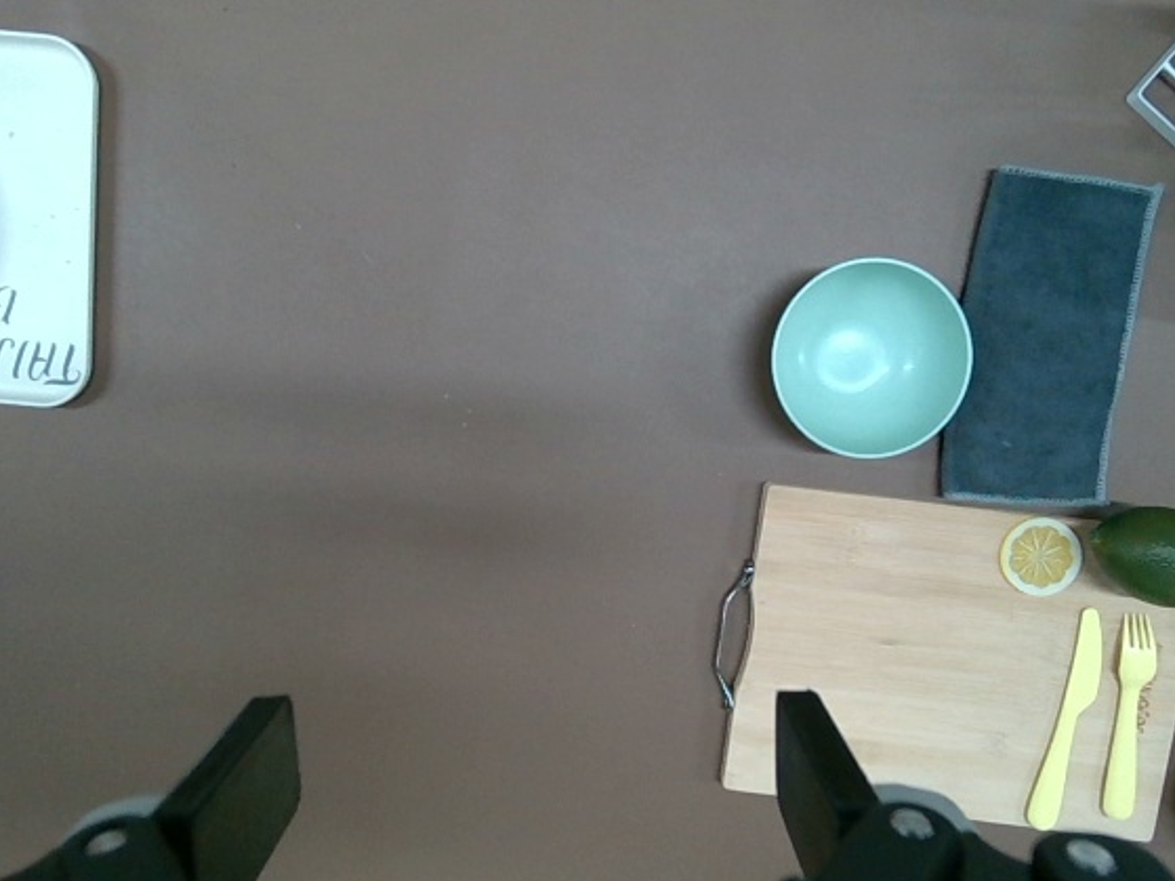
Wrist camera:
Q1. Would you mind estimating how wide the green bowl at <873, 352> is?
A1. 0.132 m

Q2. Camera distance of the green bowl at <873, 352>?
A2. 0.579 m

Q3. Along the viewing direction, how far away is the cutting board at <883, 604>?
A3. 0.598 m

